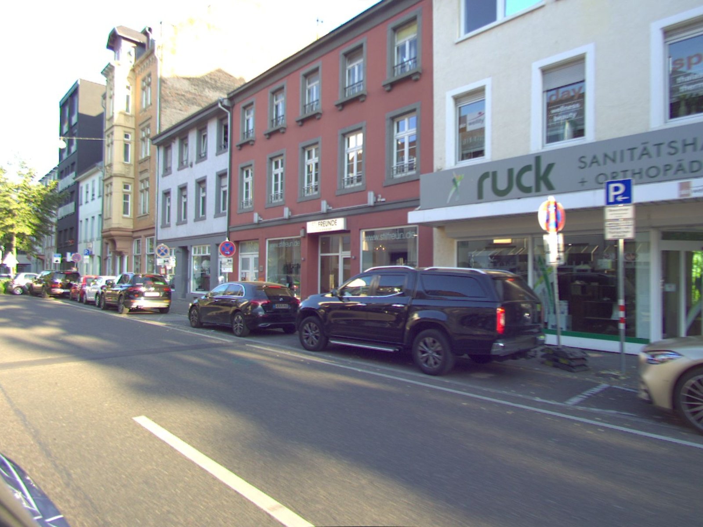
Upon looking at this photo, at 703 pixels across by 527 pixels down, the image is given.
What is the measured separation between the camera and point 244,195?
20.5 m

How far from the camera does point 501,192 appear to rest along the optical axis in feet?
30.8

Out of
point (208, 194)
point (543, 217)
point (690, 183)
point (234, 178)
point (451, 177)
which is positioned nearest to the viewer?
point (690, 183)

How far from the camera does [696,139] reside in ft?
22.8

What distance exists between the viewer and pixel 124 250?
31.2 meters

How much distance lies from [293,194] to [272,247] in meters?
2.75

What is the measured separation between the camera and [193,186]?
24.0 meters

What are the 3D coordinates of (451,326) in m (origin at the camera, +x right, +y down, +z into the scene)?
(1.58, 0.96, 6.83)

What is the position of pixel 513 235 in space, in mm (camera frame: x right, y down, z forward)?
(3919, -663, 10434)

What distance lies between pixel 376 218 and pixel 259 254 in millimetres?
7012

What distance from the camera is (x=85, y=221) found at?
41.1m

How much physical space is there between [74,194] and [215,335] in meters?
40.0

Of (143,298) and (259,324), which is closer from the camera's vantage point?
(259,324)

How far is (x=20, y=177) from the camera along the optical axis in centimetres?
3579

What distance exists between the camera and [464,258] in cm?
1182

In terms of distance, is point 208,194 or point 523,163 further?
point 208,194

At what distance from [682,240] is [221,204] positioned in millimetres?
19138

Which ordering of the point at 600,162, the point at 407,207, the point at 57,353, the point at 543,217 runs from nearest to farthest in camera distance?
the point at 600,162 → the point at 57,353 → the point at 543,217 → the point at 407,207

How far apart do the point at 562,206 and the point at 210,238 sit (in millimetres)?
18160

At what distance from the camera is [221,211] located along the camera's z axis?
22207mm

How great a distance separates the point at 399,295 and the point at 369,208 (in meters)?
6.65

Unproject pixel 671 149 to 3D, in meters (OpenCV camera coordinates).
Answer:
(5.38, -1.85, 7.18)
